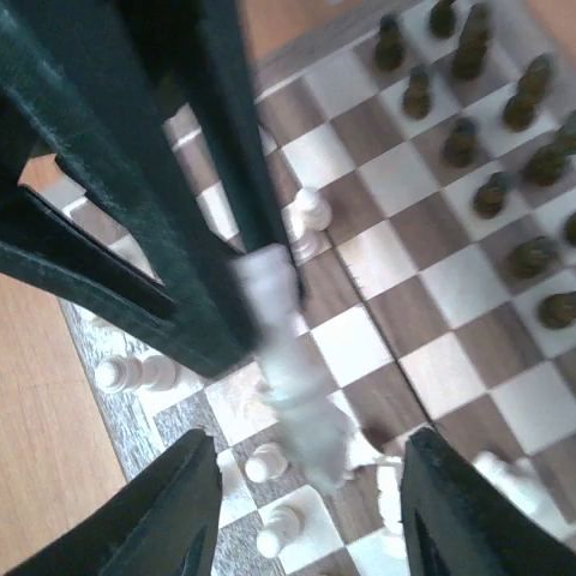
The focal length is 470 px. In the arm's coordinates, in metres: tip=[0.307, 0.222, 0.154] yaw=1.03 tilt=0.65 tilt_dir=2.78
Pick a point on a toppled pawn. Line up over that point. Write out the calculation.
Toppled pawn: at (559, 311)
Where the gripper would land: (311, 452)
Gap right in the image ≈ 0.088 m
Gap up in the image ≈ 0.042 m
Image right, in the arm's axes = (cos(yaw), sin(yaw)) = (cos(1.03), sin(1.03)) = (0.515, 0.857)
Image up, in the arm's axes = (-sin(yaw), cos(yaw)) = (-0.857, 0.515)
Move = gap right * image right + gap up * image up = 0.088 * (0.515, 0.857) + 0.042 * (-0.857, 0.515) = (0.009, 0.097) m
New position = tip + move = (0.307, 0.222) + (0.009, 0.097) = (0.316, 0.319) m
Distance to move = sqrt(0.009^2 + 0.097^2) = 0.097 m
Lined up before the move (within 0.02 m)? 0.097 >= 0.02, so no
